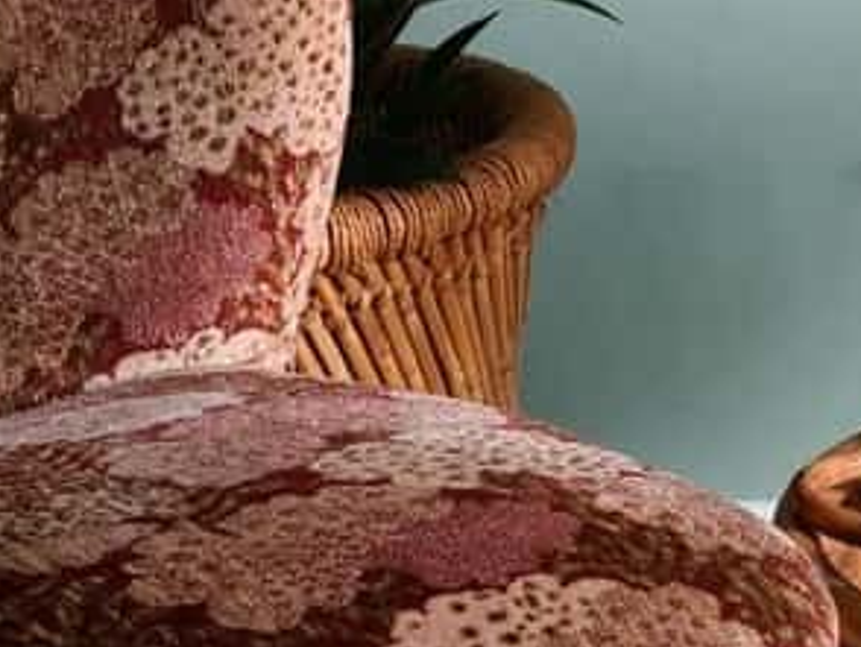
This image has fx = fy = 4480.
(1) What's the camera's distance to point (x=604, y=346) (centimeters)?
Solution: Roughly 300.8 centimeters.
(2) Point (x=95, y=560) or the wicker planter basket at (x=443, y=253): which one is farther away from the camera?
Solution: The wicker planter basket at (x=443, y=253) is more distant.
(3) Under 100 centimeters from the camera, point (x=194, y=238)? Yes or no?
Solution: no
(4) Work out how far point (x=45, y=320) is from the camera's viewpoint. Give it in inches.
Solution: I'd estimate 77.8 inches.
